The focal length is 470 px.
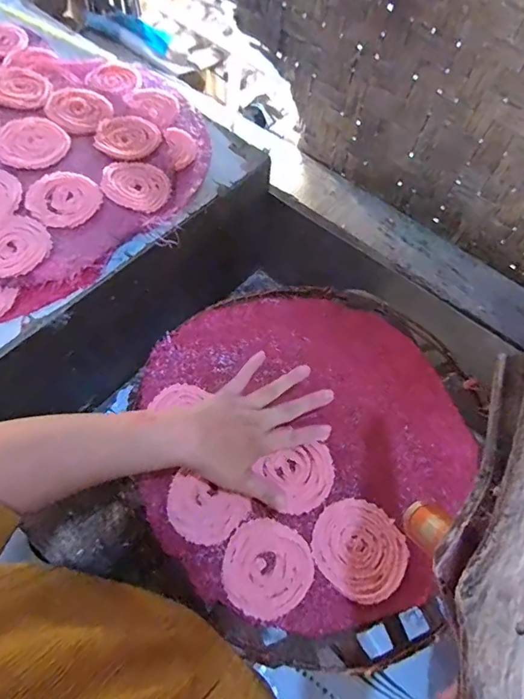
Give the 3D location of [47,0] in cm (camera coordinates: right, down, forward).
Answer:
(-47.6, -77.4, 103.3)

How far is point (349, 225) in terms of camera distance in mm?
784

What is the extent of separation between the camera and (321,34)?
0.708 meters

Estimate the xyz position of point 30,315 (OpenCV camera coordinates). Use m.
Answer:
(-0.246, -0.036, 0.496)

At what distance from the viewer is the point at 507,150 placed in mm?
622

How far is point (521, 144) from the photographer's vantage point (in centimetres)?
60.4

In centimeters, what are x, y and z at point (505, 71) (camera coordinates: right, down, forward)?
(29.0, -33.2, 55.6)

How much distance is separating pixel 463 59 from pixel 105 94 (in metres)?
0.490

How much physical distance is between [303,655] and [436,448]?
232mm

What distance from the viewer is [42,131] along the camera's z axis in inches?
24.20

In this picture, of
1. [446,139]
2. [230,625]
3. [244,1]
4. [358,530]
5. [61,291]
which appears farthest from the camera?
[244,1]

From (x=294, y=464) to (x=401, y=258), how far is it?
0.439 meters

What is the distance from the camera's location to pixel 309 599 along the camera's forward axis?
404 mm

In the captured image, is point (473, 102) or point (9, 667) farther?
point (473, 102)

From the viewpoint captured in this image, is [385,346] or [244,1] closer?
[385,346]

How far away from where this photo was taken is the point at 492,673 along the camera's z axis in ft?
0.778

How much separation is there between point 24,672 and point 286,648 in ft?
0.699

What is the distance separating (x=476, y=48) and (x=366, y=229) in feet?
0.943

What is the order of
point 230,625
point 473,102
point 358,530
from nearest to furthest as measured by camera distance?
1. point 230,625
2. point 358,530
3. point 473,102

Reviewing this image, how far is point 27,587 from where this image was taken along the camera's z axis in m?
0.304

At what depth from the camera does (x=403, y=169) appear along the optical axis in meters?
0.765

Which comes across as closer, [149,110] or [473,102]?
[473,102]

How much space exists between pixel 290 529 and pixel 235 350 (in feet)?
0.663
